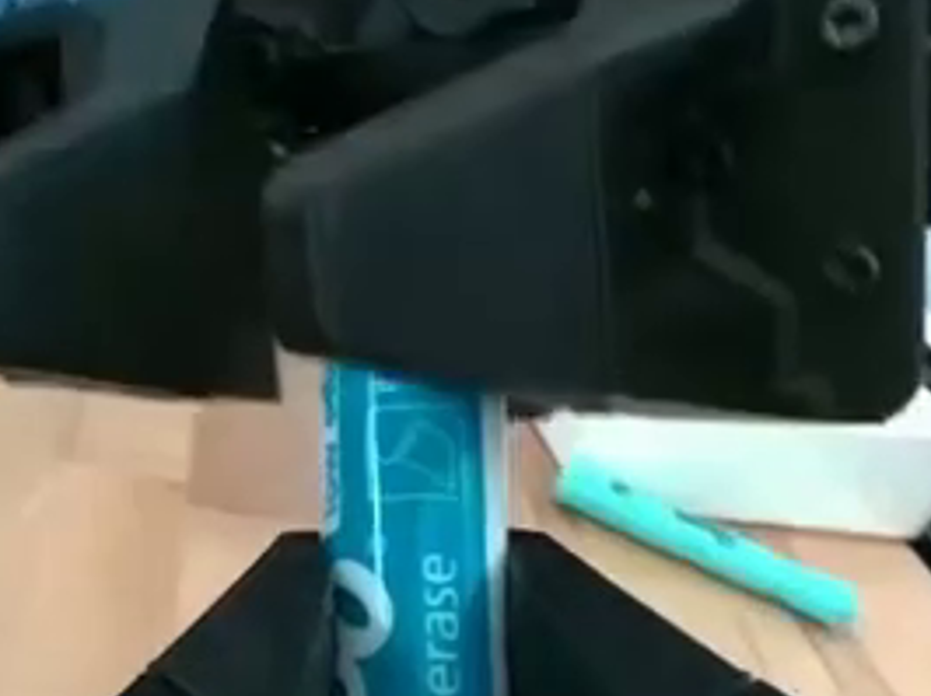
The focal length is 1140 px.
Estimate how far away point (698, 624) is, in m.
0.415
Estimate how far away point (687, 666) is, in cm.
7.3
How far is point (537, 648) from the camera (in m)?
0.084
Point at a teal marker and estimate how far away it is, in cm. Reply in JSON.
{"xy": [596, 494], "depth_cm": 45.7}
